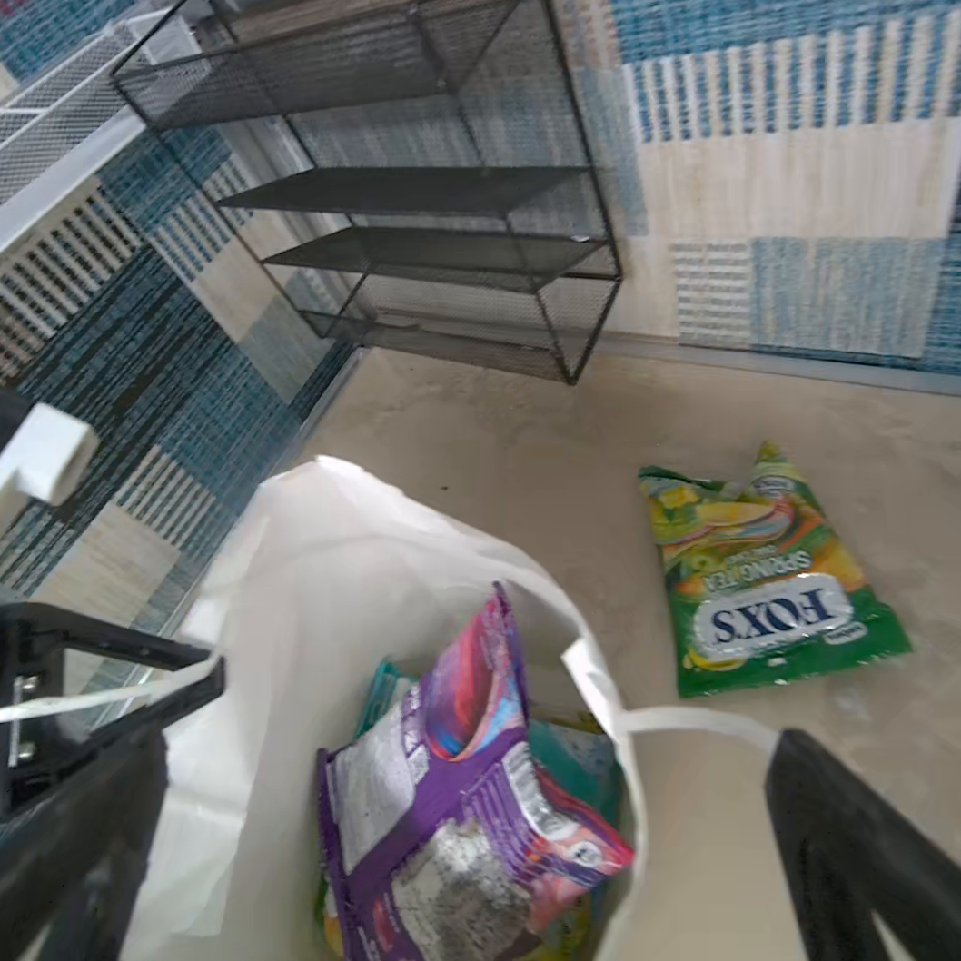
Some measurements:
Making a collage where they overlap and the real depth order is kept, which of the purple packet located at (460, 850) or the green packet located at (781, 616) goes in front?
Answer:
The purple packet
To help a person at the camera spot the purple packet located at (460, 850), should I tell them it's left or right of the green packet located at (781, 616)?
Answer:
Left
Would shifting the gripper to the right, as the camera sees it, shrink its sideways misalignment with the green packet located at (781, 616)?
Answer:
Yes
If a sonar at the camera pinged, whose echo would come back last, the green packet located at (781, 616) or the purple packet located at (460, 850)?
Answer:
The green packet
